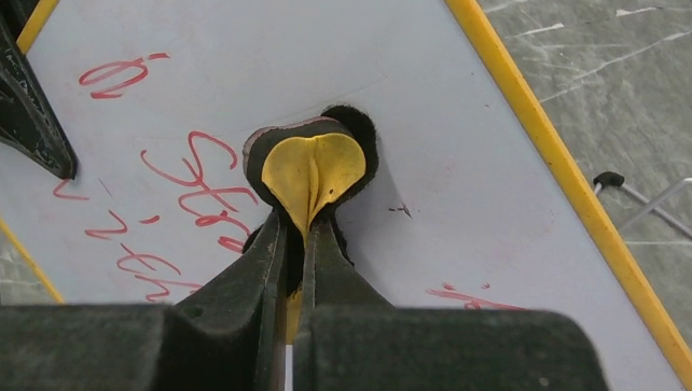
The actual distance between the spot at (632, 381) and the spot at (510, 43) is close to 0.356 m.
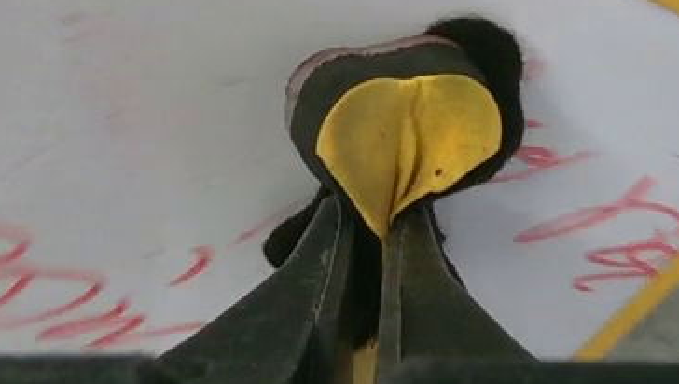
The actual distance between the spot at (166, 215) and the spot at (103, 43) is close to 0.040 m.
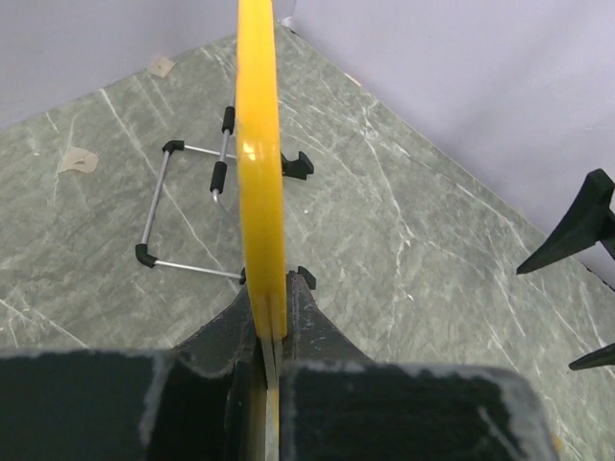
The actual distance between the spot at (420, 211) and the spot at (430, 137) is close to 0.195 m.
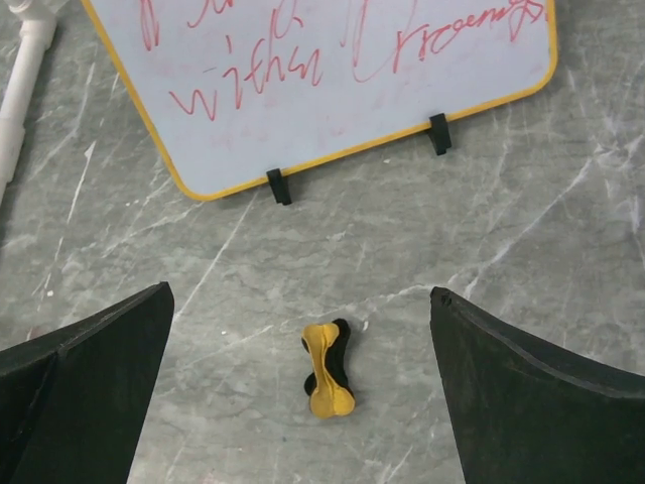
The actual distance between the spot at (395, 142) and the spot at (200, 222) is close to 0.207 m.
